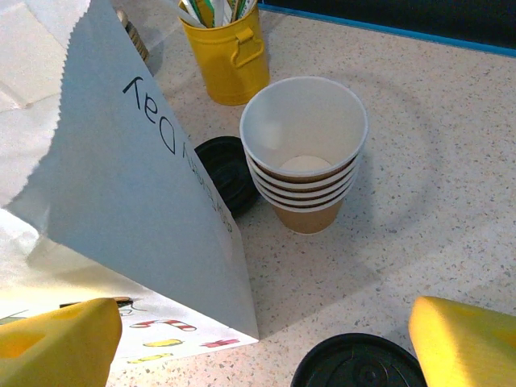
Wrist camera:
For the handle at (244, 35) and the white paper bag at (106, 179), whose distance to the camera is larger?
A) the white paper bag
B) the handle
B) the handle

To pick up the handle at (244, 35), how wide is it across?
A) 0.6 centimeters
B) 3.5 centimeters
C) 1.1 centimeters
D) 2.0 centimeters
B) 3.5 centimeters

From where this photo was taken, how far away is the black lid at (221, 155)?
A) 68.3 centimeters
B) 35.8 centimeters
B) 35.8 centimeters

